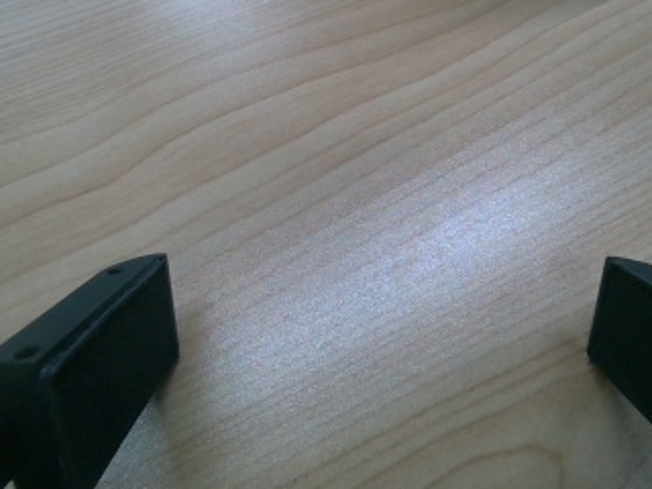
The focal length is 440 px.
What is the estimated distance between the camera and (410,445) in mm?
92

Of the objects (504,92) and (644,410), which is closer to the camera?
(644,410)

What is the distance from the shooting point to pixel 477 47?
141 mm

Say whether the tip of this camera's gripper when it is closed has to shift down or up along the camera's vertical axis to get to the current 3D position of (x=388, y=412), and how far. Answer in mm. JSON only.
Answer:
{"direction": "down", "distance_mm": 29}

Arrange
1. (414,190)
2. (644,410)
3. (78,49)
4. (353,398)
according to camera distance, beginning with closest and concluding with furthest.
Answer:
(644,410) → (353,398) → (414,190) → (78,49)

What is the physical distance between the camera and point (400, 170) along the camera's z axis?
121mm

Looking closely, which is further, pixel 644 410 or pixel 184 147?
pixel 184 147

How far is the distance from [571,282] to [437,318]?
35 millimetres

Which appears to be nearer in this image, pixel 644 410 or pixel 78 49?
pixel 644 410

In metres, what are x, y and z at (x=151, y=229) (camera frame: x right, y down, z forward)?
(-0.044, -0.004, 0.115)

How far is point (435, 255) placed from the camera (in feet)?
0.360

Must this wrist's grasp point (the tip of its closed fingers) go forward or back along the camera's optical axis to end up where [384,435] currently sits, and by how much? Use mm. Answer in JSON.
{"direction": "back", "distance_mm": 20}

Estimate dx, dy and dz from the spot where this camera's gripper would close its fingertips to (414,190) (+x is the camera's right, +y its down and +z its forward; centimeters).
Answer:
(0.9, -2.2, 0.5)

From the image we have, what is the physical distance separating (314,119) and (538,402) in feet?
0.307

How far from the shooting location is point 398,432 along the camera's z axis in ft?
0.305

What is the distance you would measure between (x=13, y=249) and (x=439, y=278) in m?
0.106

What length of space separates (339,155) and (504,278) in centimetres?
5.4

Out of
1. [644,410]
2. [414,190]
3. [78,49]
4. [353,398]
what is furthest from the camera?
[78,49]

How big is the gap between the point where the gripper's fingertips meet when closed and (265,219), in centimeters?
3.3

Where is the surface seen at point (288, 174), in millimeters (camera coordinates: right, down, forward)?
(-10, -19, 121)

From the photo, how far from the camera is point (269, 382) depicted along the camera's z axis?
0.098 m

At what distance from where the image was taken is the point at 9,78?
14.0 cm

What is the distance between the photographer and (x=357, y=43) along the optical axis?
0.469 feet

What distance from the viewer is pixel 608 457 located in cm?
9.0

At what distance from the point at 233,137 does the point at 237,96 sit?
0.015 meters

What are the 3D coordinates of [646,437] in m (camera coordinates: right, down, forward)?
(0.069, 0.041, 0.091)

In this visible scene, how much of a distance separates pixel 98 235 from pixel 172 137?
0.034m
